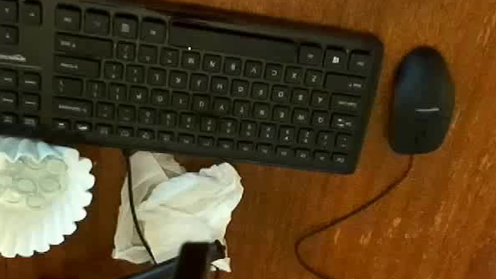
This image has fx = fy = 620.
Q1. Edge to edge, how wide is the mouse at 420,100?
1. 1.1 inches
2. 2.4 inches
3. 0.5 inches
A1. 2

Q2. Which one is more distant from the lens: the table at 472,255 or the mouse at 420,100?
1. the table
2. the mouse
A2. 1

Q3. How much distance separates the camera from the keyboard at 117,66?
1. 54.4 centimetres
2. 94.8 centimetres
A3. 1

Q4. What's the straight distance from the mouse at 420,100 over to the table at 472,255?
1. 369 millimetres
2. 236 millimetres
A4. 2

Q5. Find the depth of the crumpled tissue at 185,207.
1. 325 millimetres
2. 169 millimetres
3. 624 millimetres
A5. 3

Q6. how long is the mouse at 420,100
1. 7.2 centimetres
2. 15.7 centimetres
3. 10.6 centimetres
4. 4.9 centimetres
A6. 3

